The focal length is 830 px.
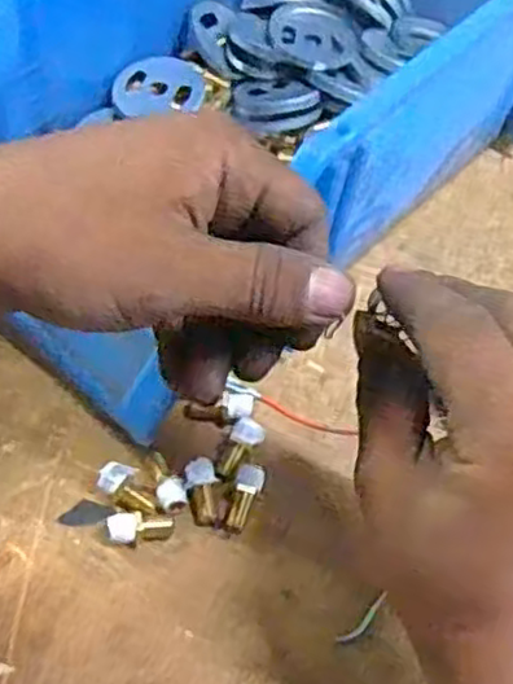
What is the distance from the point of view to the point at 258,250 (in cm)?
24.1

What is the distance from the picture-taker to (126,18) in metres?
0.463

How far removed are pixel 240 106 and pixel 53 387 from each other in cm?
20.7

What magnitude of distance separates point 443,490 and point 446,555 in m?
0.017

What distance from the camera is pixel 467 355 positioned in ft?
0.746

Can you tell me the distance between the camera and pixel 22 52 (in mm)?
408

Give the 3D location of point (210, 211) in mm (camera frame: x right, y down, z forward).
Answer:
(-14, -38, 252)

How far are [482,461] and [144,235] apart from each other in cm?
10.8

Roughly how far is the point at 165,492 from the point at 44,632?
7.5 centimetres

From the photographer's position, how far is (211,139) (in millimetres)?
244

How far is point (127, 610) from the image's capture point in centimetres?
32.6

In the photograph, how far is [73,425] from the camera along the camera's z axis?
37.1 cm

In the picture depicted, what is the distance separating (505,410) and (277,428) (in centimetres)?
17.8

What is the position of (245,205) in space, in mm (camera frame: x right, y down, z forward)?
(-4, -40, 258)

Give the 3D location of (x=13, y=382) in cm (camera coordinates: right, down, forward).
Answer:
(-11.5, 2.0, 38.2)

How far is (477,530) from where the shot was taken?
0.219 meters

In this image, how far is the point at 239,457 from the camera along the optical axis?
36.3 cm
